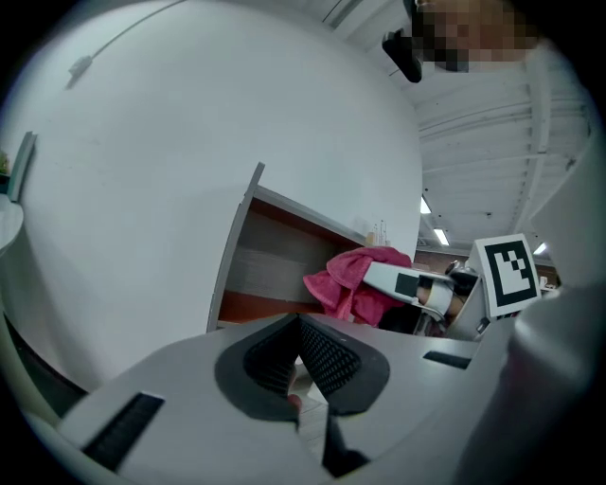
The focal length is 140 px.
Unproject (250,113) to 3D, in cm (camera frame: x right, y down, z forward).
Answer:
(-14.5, -36.0, 30.5)

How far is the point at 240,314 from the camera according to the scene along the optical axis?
0.239 metres

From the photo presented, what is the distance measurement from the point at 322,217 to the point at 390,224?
1.340ft

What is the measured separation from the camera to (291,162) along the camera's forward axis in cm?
37.2

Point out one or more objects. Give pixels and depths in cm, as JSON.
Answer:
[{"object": "pink cloth", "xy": [355, 285], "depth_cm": 14.8}]

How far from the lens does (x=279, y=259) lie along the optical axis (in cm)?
37.0

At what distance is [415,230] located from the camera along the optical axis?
0.770 metres

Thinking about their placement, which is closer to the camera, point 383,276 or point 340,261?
point 383,276

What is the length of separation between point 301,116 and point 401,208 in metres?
0.654

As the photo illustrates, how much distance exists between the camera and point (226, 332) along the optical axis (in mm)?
72

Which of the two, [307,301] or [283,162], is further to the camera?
[307,301]

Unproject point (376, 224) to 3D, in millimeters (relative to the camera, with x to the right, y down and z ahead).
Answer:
(266, -65, 476)

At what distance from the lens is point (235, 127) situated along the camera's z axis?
293 millimetres

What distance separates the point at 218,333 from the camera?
6.8cm

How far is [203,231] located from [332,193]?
38.4 centimetres

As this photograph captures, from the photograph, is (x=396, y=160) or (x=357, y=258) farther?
(x=396, y=160)

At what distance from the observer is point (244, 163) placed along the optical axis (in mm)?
317

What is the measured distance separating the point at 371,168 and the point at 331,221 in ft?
1.101
